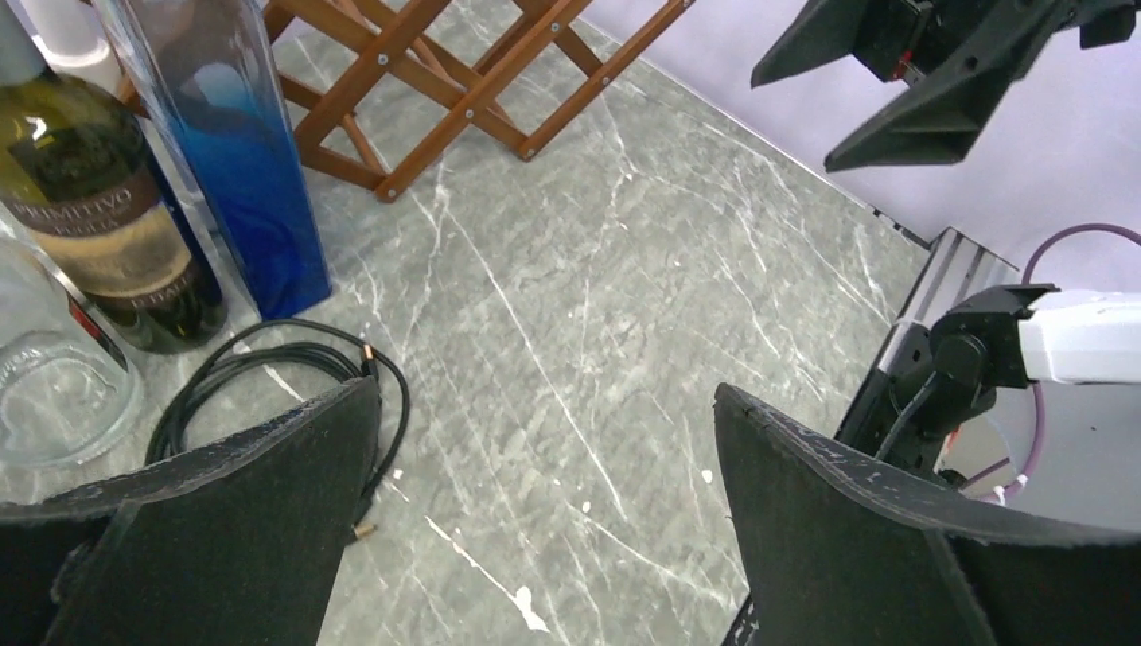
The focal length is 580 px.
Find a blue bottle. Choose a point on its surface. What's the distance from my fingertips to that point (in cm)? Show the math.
Where the fingertips would meet: at (545, 395), depth ≈ 14.9 cm
Blue bottle: at (191, 43), depth ≈ 27.9 cm
Forward = object depth - fingertip depth = 27.9 - 14.9 = 13.0 cm
Right of the fingertips ≈ -17.8 cm
Down from the fingertips ≈ -15.5 cm
Distance = √(forward² + right² + down²) = √(13.0² + (-17.8)² + (-15.5)²) = 26.9 cm
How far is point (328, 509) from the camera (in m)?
0.119
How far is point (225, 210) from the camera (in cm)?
35.7
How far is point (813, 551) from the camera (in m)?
0.089
